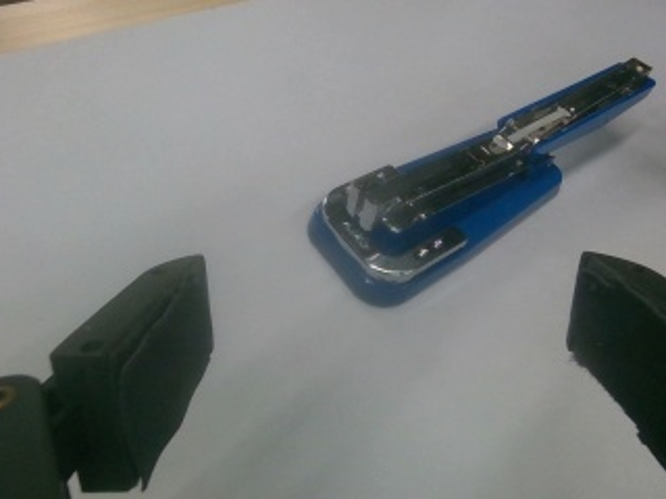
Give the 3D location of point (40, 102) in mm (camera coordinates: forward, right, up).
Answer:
(239, -153, 77)

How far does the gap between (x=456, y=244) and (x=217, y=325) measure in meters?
0.102

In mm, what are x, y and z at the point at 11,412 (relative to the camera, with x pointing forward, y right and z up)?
(58, -41, -21)

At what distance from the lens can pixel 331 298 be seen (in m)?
0.185

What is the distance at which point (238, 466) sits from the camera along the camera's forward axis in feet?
0.474

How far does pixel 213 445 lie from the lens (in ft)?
0.483

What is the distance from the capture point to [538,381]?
172mm

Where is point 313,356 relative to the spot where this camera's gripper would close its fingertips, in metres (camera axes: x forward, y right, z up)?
(0.056, -0.020, -0.033)

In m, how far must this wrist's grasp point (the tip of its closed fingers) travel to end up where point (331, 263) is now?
0.080

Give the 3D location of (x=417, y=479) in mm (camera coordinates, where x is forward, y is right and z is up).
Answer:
(147, 28, -76)

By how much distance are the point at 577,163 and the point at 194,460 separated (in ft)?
0.808

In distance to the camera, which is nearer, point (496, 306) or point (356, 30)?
point (496, 306)

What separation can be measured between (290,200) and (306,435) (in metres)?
0.108

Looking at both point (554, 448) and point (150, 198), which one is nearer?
point (554, 448)

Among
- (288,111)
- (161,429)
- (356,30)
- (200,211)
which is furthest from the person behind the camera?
(356,30)

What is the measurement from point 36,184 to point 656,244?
0.984 ft

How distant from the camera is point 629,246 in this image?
220 mm

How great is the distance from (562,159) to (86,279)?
0.823ft

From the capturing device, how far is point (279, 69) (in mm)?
281

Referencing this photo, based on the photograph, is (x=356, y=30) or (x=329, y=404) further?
(x=356, y=30)

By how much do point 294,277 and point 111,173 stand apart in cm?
10.3

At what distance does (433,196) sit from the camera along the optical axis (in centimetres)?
18.5

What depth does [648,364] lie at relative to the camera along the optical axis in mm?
71

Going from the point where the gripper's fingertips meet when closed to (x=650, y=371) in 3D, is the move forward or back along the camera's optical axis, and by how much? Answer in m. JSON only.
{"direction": "back", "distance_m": 0.042}

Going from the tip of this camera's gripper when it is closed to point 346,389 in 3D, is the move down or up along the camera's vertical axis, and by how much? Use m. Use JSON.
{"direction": "down", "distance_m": 0.043}

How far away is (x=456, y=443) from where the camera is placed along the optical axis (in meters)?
0.155

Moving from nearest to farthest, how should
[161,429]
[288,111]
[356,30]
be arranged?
[161,429], [288,111], [356,30]
